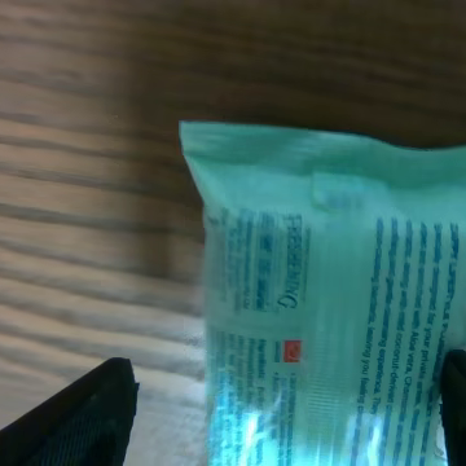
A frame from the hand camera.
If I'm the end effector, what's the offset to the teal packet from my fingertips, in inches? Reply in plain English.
Using the gripper's own axes, the move from the fingertips to the teal packet is 0.8 inches right, 1.4 inches up and 0.4 inches forward.
